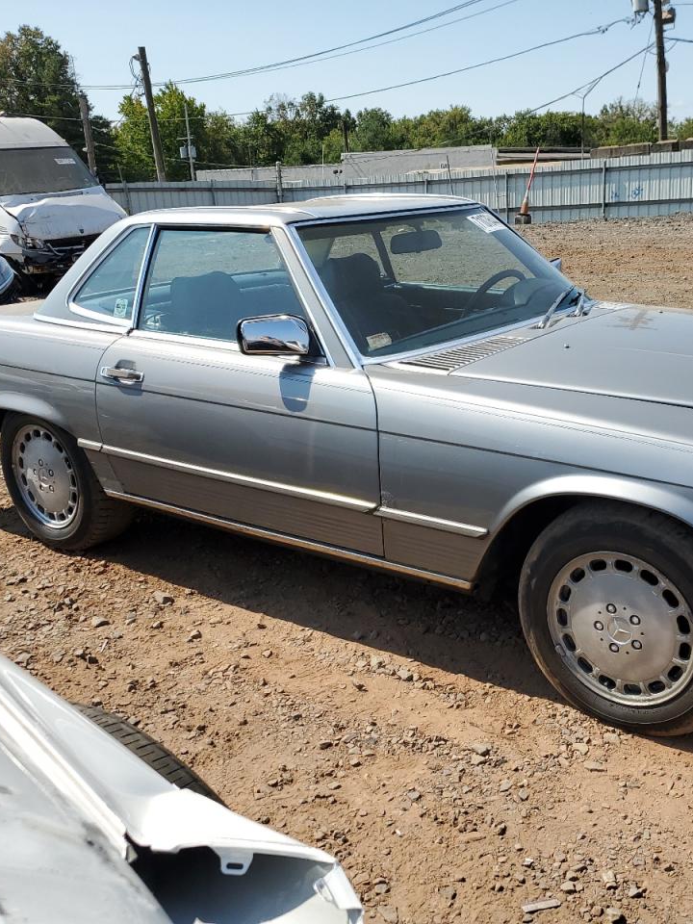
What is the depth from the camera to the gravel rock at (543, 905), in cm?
250.8
